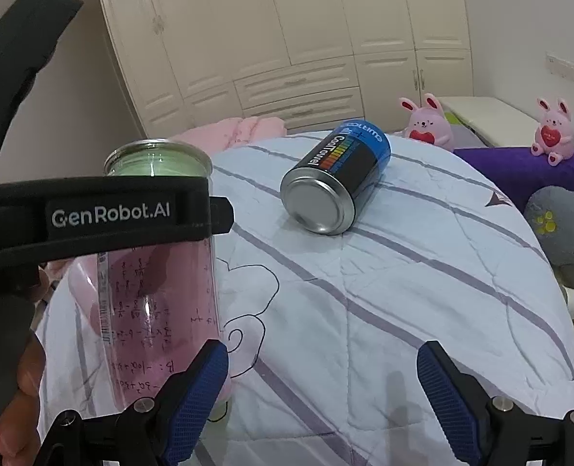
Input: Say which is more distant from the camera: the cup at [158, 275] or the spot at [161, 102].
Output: the spot at [161, 102]
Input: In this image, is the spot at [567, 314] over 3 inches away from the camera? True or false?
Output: true
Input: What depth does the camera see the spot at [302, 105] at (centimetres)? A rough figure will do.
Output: 185 centimetres
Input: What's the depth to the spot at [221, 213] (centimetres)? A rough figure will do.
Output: 15 centimetres
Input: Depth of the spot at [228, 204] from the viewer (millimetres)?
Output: 152 millimetres
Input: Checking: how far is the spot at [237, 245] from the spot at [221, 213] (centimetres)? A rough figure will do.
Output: 12 centimetres
